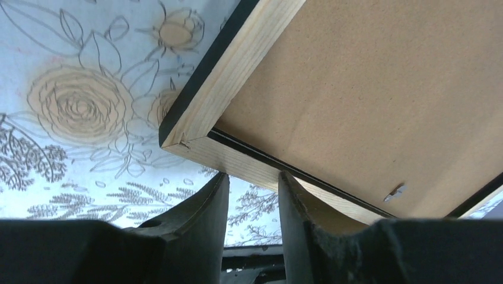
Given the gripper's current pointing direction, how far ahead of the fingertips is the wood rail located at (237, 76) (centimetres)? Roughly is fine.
1

